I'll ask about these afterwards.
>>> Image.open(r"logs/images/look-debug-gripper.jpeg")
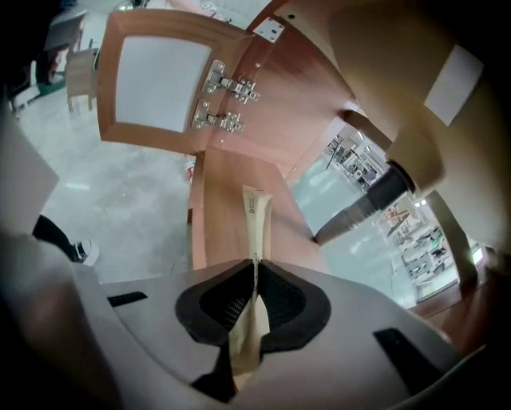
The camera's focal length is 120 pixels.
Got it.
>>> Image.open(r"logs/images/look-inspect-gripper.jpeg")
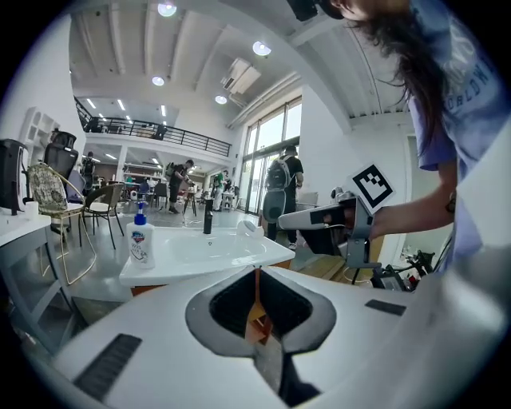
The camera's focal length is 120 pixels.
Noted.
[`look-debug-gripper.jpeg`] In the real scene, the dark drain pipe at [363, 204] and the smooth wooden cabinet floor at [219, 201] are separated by 8.6 in, point to point.
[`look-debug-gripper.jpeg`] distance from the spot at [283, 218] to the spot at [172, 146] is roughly 11.6 in
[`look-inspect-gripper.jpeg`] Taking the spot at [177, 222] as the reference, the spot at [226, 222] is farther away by 27.2 in.
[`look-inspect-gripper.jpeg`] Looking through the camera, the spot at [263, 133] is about 178.9 in away.
